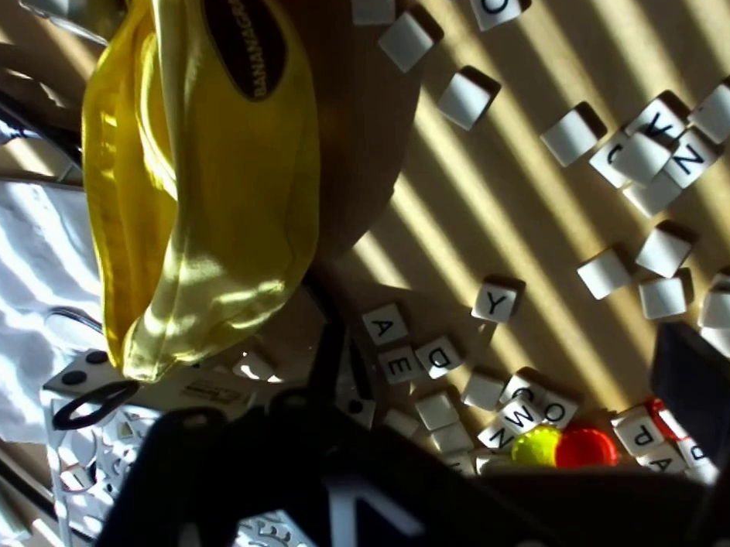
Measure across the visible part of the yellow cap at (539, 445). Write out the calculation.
Real size: about 2.2 cm
Edge pixels: (513, 444), (557, 446)
Size in pixels = sqrt((557 - 513)^2 + (446 - 444)^2) = 44 px
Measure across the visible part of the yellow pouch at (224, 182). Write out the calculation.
Real size: about 10.9 cm
Edge pixels: (85, 188), (319, 179)
Size in pixels = sqrt((319 - 85)^2 + (188 - 179)^2) = 234 px
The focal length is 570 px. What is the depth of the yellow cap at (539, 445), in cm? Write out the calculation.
Depth = focal length * real size / size in pixels = 570 * 2.2 / 44 = 28.5 cm
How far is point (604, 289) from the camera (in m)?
0.273
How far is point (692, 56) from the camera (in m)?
0.238
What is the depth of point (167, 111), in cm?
21.5
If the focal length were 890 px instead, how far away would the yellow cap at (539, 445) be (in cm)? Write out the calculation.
Depth = focal length * real size / size in pixels = 890 * 2.2 / 44 = 44.5 cm
